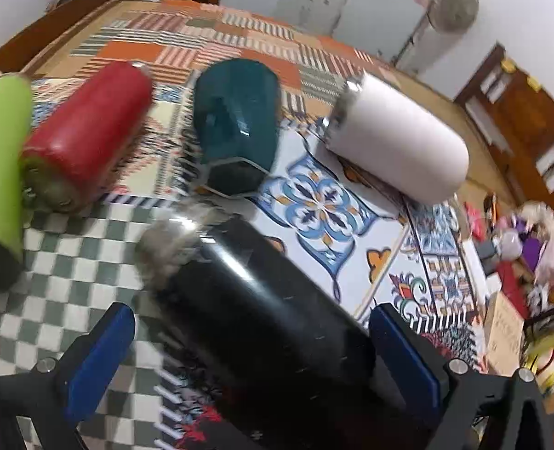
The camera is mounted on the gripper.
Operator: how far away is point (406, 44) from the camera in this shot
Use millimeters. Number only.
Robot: 1631
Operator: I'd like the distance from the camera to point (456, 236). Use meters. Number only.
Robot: 0.276
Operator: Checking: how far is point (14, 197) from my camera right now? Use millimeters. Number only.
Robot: 108
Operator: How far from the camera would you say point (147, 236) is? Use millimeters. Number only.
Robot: 112
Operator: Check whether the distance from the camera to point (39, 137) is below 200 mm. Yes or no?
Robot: Yes
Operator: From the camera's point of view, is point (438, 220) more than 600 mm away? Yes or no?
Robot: No
